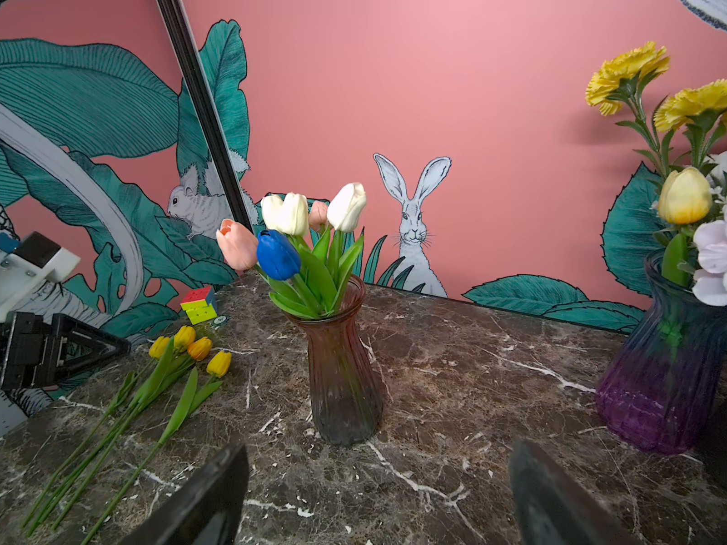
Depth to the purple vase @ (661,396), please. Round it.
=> Estimated at 13 in.
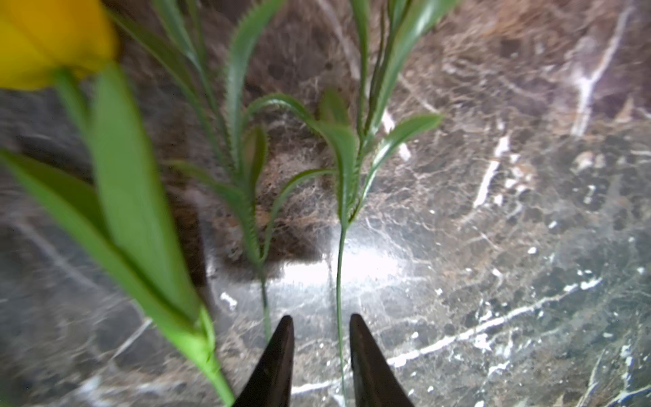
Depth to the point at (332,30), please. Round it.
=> Estimated at 4 in.
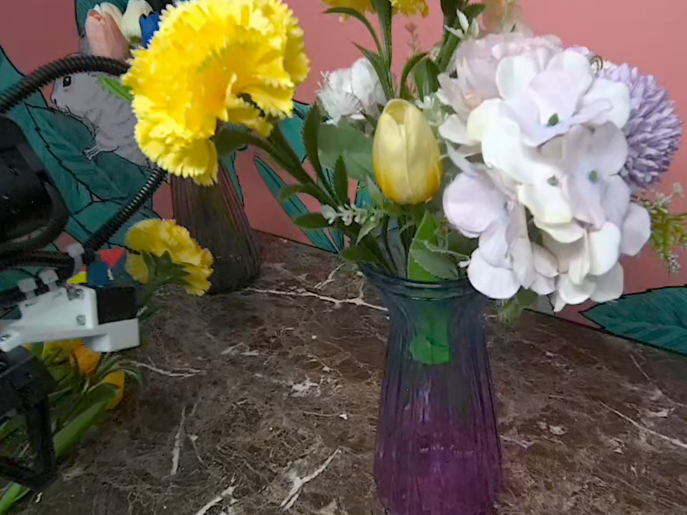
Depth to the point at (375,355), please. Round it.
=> Estimated at 23 in.
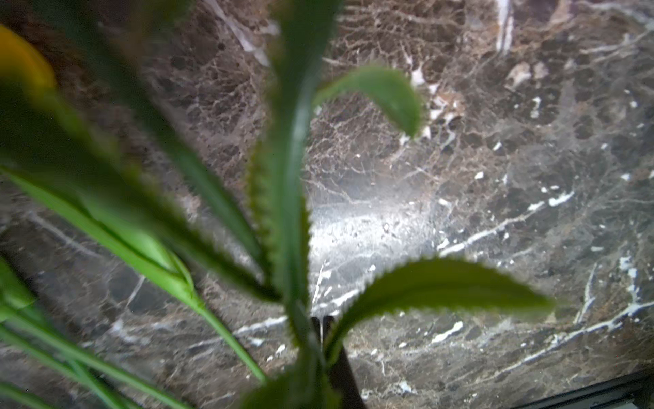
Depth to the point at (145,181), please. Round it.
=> Estimated at 5 in.
